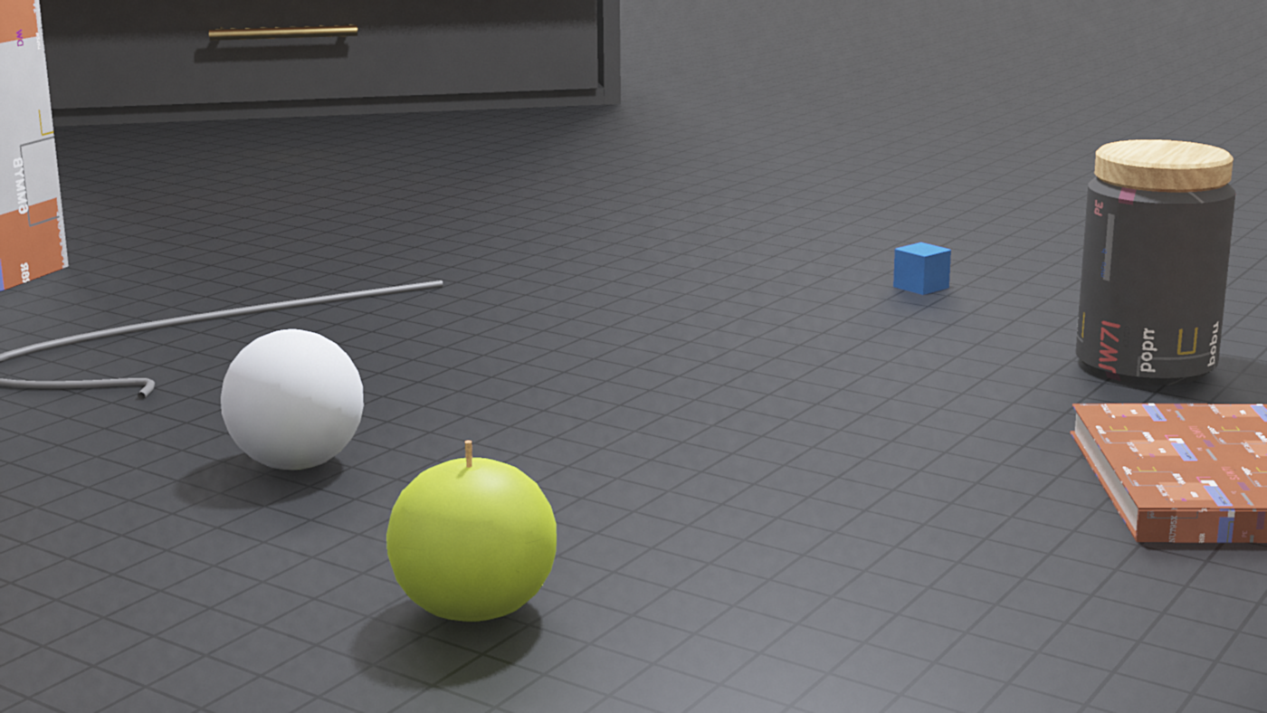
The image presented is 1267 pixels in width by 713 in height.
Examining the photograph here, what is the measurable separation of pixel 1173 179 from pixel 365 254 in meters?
0.57

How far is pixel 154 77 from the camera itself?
67.55 inches

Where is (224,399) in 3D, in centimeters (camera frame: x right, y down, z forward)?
(-19.1, 2.0, 80.5)

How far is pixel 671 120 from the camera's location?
172.8 centimetres

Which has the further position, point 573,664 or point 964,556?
point 964,556

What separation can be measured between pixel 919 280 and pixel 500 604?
535mm

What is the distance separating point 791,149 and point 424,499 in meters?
0.99

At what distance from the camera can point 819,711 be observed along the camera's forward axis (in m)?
0.60

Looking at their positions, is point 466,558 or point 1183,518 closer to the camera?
point 466,558

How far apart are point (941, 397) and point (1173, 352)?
0.419 feet

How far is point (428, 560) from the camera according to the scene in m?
0.64

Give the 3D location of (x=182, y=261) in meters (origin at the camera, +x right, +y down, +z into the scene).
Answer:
(-0.317, -0.067, 1.209)

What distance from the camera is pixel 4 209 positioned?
112.9 cm

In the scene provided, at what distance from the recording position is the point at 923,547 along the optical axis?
73.5cm

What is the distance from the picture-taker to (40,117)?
115.2 centimetres

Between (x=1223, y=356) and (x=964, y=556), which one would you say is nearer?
(x=964, y=556)

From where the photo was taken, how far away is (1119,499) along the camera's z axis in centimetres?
77.5
